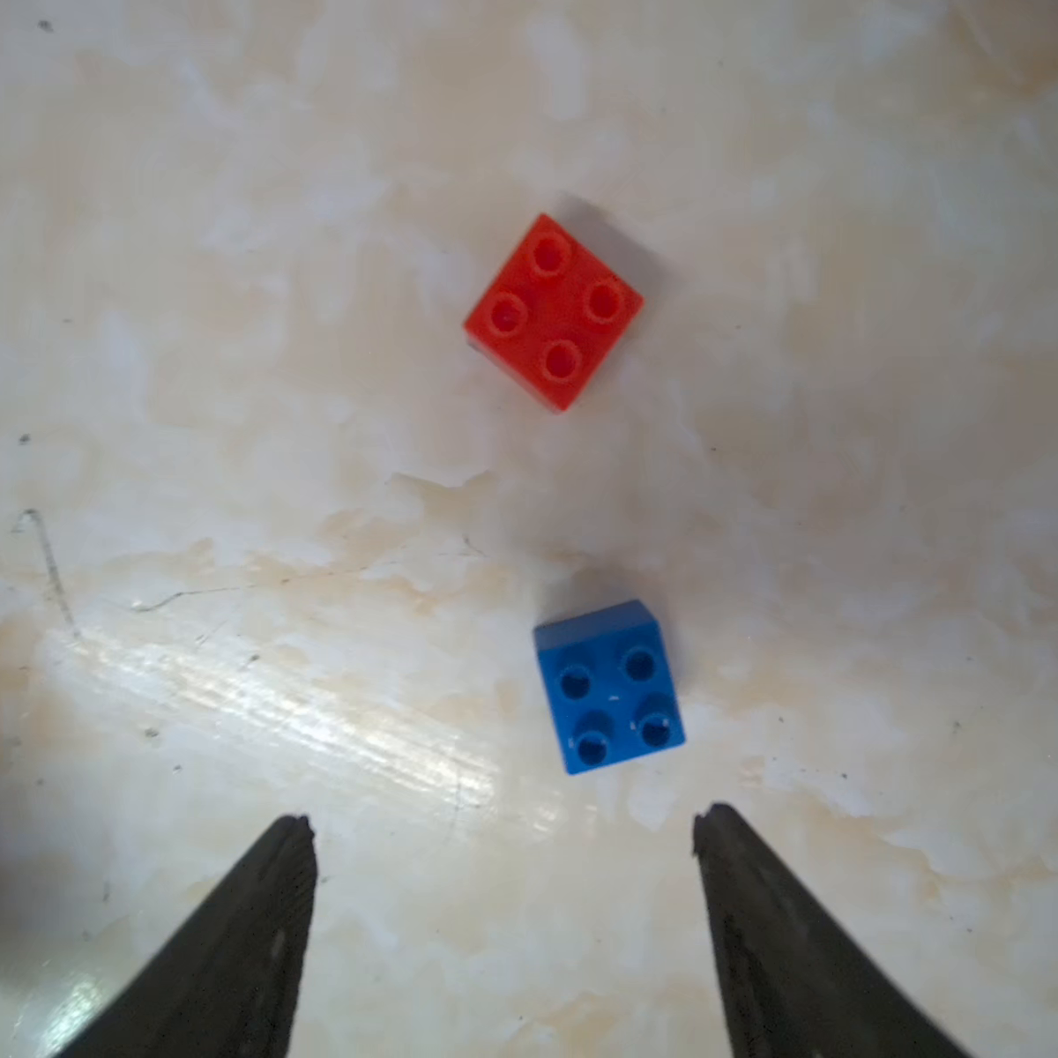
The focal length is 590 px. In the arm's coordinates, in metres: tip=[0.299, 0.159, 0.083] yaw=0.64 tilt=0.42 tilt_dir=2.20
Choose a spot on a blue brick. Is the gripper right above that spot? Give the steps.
Blue brick: pixel (608, 687)
Where the gripper would land: (510, 691)
Offset right in the image ≈ 0.025 m
Offset up in the image ≈ 0.007 m
Image right, in the arm's axes = (cos(yaw), sin(yaw)) = (cos(0.64), sin(0.64)) = (0.802, 0.597)
Image up, in the arm's axes = (-sin(yaw), cos(yaw)) = (-0.597, 0.802)
Move = offset right × image right + offset up × image up = 0.025 × (0.802, 0.597) + 0.007 × (-0.597, 0.802) = (0.016, 0.021) m
Target = tip + move = (0.299, 0.159) + (0.016, 0.021) = (0.315, 0.180) m
Length of the move = √(0.016² + 0.021²) = 0.026 m
Lined up (within 0.02 m)? 0.026 ≥ 0.02, so no
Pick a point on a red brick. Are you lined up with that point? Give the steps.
Red brick: pixel (555, 309)
Where the gripper would land: (510, 691)
Offset right in the image ≈ 0.010 m
Offset up in the image ≈ 0.094 m
Image right, in the arm's axes = (cos(yaw), sin(yaw)) = (cos(0.64), sin(0.64)) = (0.802, 0.597)
Image up, in the arm's axes = (-sin(yaw), cos(yaw)) = (-0.597, 0.802)
Move = offset right × image right + offset up × image up = 0.010 × (0.802, 0.597) + 0.094 × (-0.597, 0.802) = (-0.048, 0.081) m
Target = tip + move = (0.299, 0.159) + (-0.048, 0.081) = (0.251, 0.240) m
Length of the move = √((-0.048)² + 0.081²) = 0.094 m
Lined up (within 0.02 m)? 0.094 ≥ 0.02, so no
